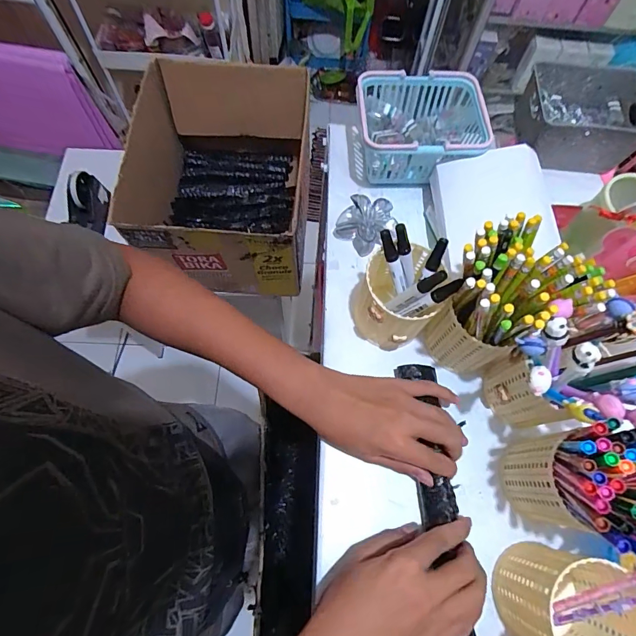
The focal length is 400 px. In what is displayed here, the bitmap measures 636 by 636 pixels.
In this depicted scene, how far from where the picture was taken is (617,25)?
1127 millimetres

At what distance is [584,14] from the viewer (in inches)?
43.71

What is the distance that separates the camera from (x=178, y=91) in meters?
0.81

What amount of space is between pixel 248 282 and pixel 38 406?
0.55 meters

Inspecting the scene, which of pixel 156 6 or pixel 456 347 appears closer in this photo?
pixel 456 347

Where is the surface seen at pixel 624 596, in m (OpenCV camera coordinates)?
(0.235, 0.213, 0.300)

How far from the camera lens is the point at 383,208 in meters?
0.50

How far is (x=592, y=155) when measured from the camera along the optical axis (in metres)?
0.49

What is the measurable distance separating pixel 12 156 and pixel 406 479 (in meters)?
1.51

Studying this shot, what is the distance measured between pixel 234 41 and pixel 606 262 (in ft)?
3.97

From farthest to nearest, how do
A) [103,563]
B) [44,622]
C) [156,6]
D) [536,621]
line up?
[156,6] → [103,563] → [536,621] → [44,622]

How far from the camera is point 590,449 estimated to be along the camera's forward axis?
11.00 inches

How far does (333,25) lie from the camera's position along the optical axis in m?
1.76

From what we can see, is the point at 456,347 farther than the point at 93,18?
No

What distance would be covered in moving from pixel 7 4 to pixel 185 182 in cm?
50.4

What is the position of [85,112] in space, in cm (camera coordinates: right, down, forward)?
(-63.2, -56.0, 111.3)

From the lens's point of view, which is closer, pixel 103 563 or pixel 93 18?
pixel 103 563

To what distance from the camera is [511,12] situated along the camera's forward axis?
43.47 inches

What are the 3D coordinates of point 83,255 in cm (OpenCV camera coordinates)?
(-21.9, -5.9, 38.3)

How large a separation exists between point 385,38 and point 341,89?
31.4 cm

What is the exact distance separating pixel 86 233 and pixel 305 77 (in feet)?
1.97

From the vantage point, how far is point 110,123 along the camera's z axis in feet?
3.76

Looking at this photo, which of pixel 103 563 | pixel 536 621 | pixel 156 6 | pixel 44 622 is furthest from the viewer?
pixel 156 6
